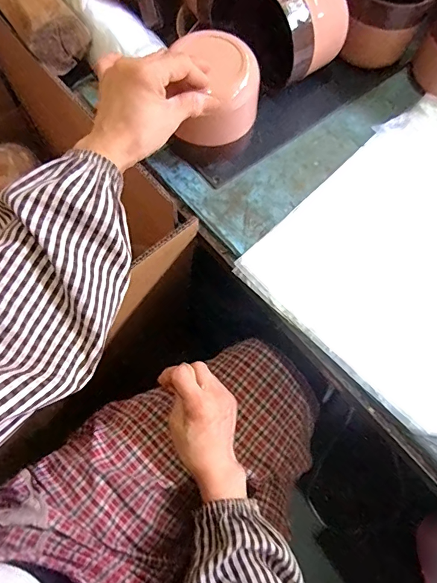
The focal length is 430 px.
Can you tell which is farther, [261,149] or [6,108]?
[6,108]

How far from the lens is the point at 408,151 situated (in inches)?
19.79

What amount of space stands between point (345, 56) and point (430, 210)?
0.716 ft

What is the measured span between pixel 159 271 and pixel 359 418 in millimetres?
674

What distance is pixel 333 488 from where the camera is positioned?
0.94 metres

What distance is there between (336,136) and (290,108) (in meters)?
0.06

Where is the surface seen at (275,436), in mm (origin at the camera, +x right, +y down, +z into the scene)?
(65, 166, 492)

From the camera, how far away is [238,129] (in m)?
0.46

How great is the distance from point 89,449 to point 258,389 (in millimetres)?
197

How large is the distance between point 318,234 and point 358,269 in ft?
0.19

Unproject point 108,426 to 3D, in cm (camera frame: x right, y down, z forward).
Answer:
(-12.5, 15.4, 48.7)

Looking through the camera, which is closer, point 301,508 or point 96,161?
point 96,161

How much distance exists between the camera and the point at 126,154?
0.37m

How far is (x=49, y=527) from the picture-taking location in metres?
0.40

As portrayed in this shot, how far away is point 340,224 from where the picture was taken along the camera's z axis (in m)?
0.48

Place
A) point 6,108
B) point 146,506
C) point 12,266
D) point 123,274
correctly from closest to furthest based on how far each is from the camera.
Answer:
point 12,266 < point 123,274 < point 146,506 < point 6,108

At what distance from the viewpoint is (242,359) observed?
1.677ft

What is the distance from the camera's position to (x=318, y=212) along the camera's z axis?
48.0 cm

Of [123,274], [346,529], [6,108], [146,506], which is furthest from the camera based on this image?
[346,529]

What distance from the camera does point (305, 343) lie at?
431 millimetres

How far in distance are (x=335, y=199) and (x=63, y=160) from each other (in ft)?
0.96

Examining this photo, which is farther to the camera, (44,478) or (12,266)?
(44,478)

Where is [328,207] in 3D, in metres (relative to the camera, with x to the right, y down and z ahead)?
(0.124, -0.095, 0.484)
